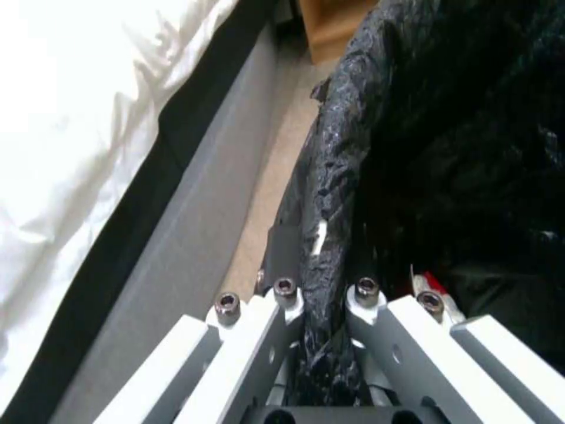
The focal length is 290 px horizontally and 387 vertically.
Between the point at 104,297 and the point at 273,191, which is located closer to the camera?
the point at 104,297

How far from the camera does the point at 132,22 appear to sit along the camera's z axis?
41.8 centimetres

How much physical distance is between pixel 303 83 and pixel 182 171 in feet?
2.002

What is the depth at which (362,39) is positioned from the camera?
110mm

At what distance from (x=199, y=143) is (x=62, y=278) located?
0.356 m

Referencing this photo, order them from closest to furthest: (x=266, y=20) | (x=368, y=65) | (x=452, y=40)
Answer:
(x=368, y=65) < (x=452, y=40) < (x=266, y=20)

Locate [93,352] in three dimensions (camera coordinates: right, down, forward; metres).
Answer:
(-0.272, 0.148, 0.411)

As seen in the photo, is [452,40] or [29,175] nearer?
[452,40]

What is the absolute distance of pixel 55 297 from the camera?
32.2cm

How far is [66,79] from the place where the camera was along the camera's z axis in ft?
1.115

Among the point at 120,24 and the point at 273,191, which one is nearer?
the point at 120,24

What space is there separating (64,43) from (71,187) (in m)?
0.128

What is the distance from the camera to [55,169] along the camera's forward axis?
1.069 ft

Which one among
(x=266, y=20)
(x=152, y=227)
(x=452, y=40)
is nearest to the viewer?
(x=452, y=40)

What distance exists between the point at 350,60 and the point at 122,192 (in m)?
0.407

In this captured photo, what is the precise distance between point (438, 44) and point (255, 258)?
0.568 m

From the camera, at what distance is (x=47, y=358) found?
1.152ft

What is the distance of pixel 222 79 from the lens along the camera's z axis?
714mm

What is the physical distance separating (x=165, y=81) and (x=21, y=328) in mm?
335

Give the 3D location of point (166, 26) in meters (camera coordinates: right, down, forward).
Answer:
(-0.196, -0.237, 0.481)

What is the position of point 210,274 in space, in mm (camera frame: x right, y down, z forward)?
(-157, 96, 624)

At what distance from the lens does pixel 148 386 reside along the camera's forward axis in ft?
0.216

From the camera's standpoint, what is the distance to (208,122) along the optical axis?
0.663 metres
